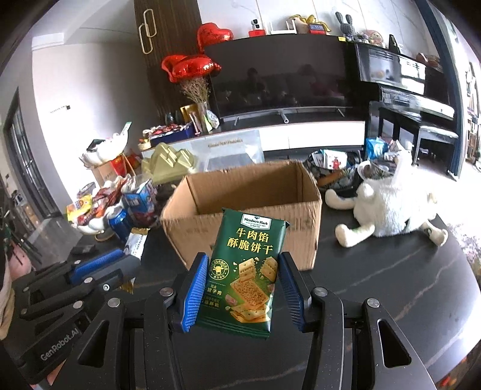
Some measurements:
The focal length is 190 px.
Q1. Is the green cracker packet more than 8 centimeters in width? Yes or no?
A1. No.

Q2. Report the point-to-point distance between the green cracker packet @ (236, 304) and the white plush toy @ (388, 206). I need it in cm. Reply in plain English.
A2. distance from the green cracker packet @ (236, 304) to the white plush toy @ (388, 206) is roughly 34.6 centimeters

